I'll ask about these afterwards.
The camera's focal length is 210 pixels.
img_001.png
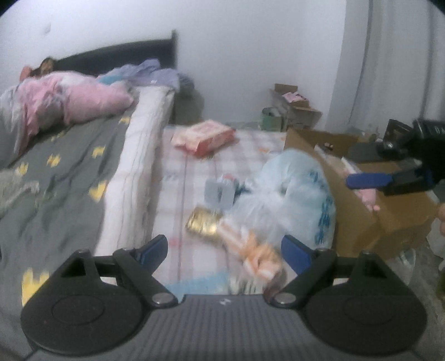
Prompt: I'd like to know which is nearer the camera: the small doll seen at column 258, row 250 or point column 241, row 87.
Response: small doll seen at column 258, row 250

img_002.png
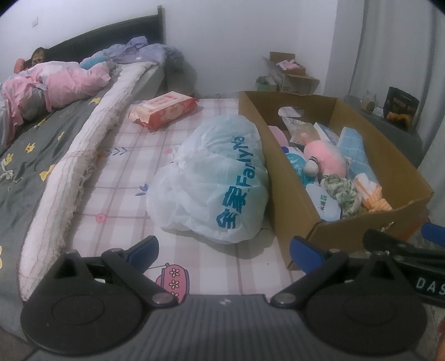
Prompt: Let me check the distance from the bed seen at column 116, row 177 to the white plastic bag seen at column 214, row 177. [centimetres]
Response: 26.5

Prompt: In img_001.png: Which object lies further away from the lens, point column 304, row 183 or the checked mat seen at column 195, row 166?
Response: checked mat seen at column 195, row 166

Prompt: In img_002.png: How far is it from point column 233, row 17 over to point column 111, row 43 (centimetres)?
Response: 115.7

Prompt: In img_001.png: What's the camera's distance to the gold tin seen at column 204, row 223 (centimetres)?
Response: 35.7

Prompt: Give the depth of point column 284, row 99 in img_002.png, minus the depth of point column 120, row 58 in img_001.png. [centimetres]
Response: -98.5

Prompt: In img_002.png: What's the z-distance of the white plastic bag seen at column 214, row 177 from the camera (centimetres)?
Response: 26.0

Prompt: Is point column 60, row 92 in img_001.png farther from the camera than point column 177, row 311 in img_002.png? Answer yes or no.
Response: yes

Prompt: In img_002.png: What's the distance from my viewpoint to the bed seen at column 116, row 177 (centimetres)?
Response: 40.5

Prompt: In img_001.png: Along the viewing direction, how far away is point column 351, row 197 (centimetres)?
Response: 31.5

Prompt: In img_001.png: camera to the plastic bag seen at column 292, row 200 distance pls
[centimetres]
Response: 31.0

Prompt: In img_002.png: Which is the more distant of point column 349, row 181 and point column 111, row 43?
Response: point column 111, row 43

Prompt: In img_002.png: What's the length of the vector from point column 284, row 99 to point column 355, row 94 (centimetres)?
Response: 147.7

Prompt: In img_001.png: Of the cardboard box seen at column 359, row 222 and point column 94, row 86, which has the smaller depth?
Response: cardboard box seen at column 359, row 222

